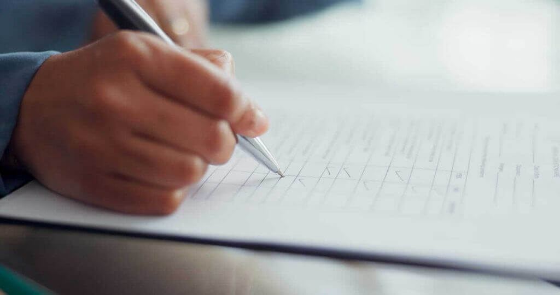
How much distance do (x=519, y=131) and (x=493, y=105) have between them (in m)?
0.08

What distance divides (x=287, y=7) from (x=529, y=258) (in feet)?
2.32

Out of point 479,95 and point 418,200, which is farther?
point 479,95

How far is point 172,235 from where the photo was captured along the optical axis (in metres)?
0.28

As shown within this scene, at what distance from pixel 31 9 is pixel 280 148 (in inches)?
16.0

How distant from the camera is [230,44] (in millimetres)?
769

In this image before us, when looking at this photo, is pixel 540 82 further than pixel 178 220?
Yes

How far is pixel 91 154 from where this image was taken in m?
0.29

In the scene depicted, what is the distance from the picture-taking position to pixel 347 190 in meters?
0.32

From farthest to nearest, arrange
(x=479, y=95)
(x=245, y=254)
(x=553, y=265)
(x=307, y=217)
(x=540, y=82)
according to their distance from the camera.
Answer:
(x=540, y=82)
(x=479, y=95)
(x=245, y=254)
(x=307, y=217)
(x=553, y=265)

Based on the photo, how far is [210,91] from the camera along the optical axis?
0.28m

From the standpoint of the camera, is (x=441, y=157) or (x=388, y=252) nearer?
(x=388, y=252)

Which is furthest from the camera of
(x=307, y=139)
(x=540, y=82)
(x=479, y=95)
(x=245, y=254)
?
(x=540, y=82)

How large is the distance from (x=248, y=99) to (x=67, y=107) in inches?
4.1

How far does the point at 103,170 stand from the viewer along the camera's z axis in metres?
0.29

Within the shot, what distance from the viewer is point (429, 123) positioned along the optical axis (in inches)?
17.5

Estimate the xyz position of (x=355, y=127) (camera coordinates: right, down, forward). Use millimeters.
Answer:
(66, -18, 443)

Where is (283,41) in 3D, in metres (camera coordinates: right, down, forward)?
(0.01, -0.16, 0.77)

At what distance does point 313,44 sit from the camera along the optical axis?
2.46 ft

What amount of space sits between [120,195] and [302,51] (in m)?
0.47

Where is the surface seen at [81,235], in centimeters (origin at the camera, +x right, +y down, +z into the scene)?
(-13, 6, 34)

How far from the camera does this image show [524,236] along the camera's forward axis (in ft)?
0.87

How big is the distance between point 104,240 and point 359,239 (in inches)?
7.0
